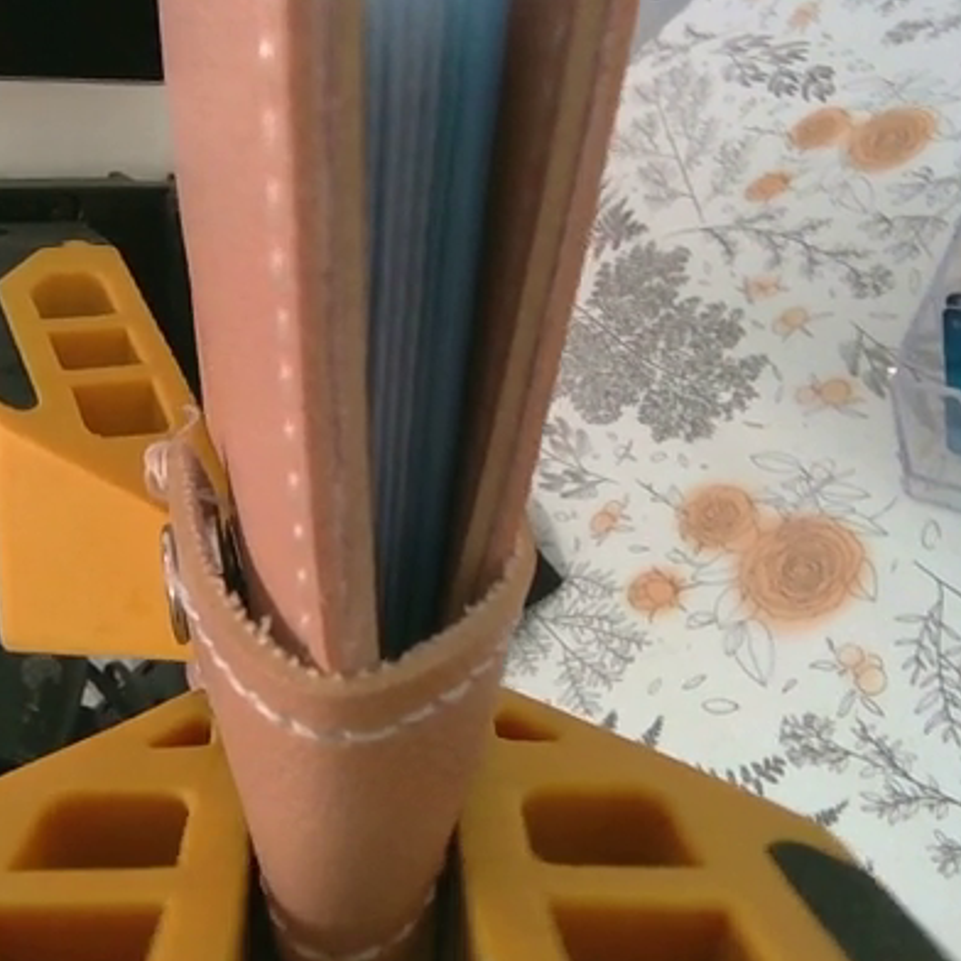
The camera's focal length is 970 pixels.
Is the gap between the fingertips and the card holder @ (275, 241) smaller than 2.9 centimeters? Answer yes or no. No.
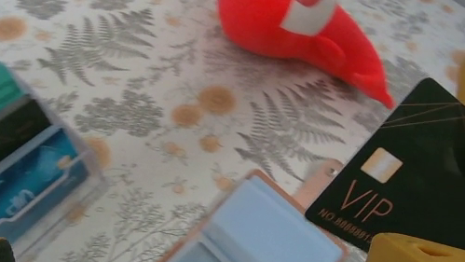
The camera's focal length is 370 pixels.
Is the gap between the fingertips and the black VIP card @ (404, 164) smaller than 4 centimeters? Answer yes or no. No.
